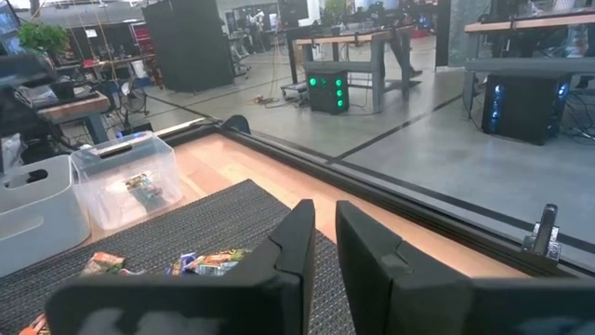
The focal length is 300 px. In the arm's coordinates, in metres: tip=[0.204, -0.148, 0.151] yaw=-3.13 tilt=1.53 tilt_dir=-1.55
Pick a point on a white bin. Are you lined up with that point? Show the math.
White bin: pixel (121, 199)
Going straight down, the gripper lands: below the picture
Error right in the picture ≈ -0.284 m
Error up in the picture ≈ 0.280 m
Picture right, in the arm's axes = (cos(yaw), sin(yaw)) = (cos(-3.13), sin(-3.13)) = (-1.000, -0.012)
Picture up, in the arm's axes = (-sin(yaw), cos(yaw)) = (0.012, -1.000)
Move = error right × picture right + error up × picture up = -0.284 × (-1.000, -0.012) + 0.280 × (0.012, -1.000) = (0.287, -0.277) m
New position = tip + move = (0.204, -0.148) + (0.287, -0.277) = (0.491, -0.425) m
Length of the move = √(0.287² + (-0.277)²) = 0.399 m
Lined up (within 0.02 m)? 0.399 ≥ 0.02, so no
